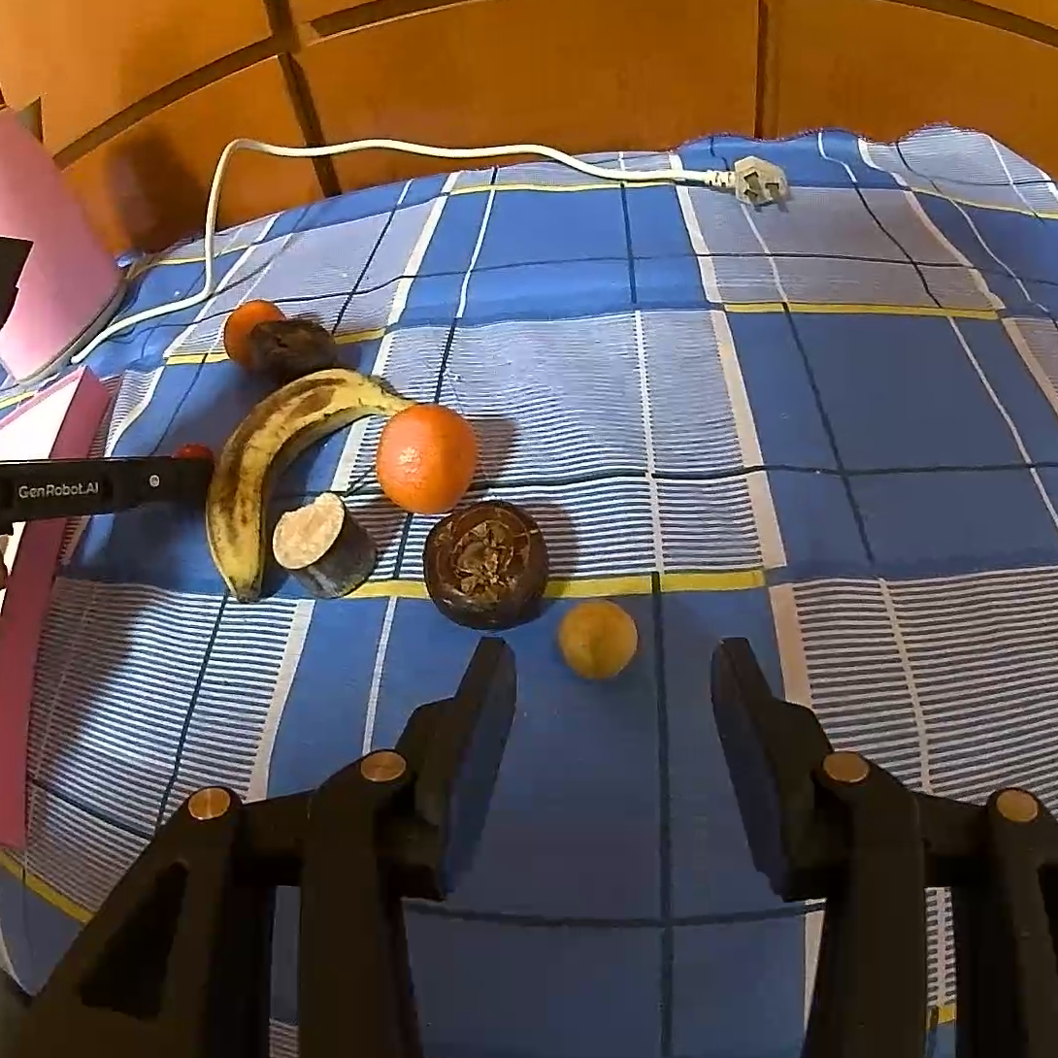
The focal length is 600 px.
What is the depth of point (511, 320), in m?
0.296
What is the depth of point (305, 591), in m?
0.206
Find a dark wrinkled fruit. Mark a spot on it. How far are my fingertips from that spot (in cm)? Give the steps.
Where the fingertips would meet: pixel (617, 658), depth ≈ 12.9 cm
Dark wrinkled fruit: pixel (487, 558), depth ≈ 18.5 cm
Ahead = object depth - fingertip depth = 18.5 - 12.9 = 5.6 cm
Right of the fingertips ≈ -4.0 cm
Down from the fingertips ≈ -1.6 cm
Distance = √(ahead² + right² + down²) = √(5.6² + (-4.0)² + (-1.6)²) = 7.1 cm
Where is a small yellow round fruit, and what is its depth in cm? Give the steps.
Location: (595, 632)
Edges: (558, 639), (637, 639)
Size in the image = 637 - 558 = 79 px
Physical size ≈ 2.3 cm
Distance from the camera = focal length × physical size / size in the image = 600 × 2.3 / 79 = 17.5 cm
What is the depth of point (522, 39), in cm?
36.2
